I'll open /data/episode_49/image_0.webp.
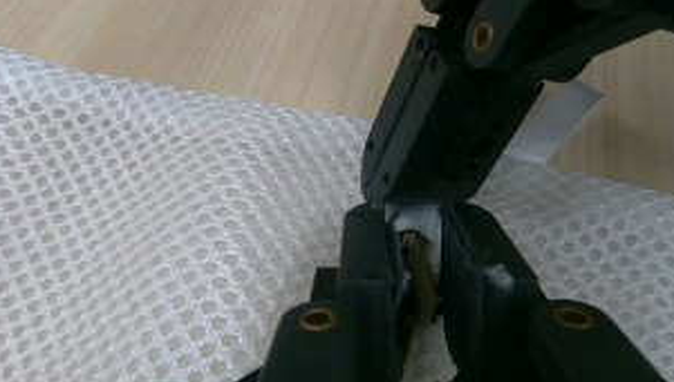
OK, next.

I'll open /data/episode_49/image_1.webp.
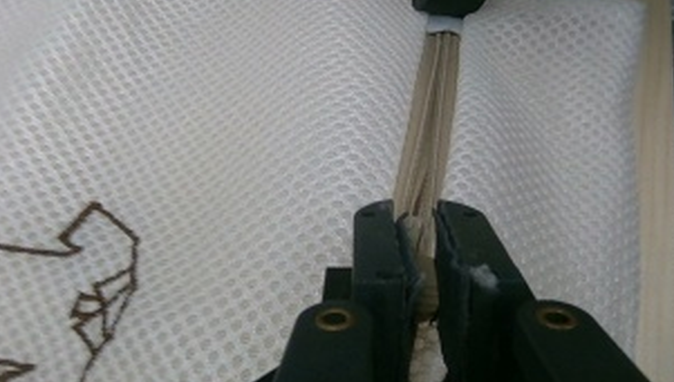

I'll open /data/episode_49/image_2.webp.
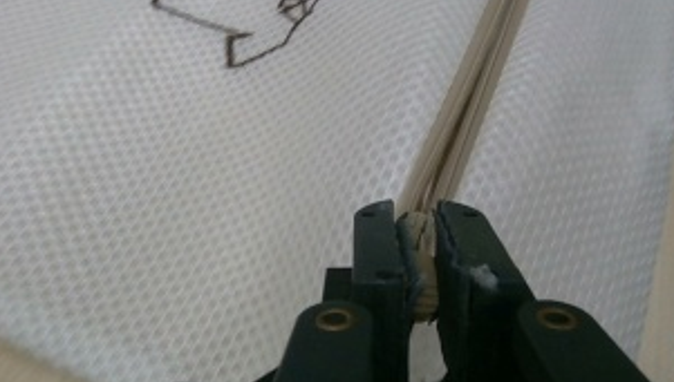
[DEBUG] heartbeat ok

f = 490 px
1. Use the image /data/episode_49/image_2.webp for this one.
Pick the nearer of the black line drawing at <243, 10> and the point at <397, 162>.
the point at <397, 162>
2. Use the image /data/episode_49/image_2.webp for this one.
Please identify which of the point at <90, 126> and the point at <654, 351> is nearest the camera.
the point at <654, 351>
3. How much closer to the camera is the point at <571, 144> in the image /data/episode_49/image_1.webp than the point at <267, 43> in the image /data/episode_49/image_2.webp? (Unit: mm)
38mm
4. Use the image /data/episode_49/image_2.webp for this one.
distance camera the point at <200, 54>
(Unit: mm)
189mm
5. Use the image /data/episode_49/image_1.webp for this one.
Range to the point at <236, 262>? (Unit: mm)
147mm
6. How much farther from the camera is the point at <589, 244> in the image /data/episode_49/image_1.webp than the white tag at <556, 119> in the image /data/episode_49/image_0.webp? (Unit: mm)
23mm
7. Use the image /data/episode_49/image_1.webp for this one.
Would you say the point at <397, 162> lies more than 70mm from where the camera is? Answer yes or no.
yes
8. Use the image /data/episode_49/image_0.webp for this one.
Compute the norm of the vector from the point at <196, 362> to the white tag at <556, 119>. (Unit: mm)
100mm
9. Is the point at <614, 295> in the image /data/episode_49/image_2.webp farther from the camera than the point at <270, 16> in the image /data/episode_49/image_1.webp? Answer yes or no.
no
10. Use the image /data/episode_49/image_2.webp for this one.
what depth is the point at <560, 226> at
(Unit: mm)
156mm
